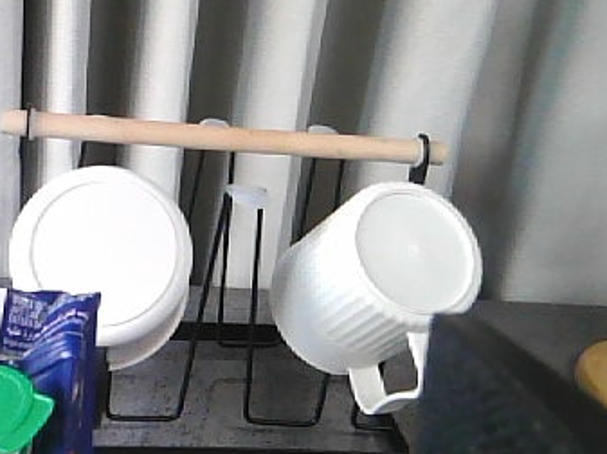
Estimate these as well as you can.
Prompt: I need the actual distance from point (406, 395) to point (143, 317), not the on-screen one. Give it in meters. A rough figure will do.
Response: 0.14 m

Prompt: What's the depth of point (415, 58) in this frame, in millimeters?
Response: 639 mm

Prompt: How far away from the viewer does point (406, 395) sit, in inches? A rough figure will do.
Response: 18 in

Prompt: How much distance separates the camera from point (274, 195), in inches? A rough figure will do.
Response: 26 in

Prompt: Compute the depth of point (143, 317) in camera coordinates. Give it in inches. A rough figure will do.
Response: 16 in

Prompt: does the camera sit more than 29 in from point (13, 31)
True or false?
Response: false

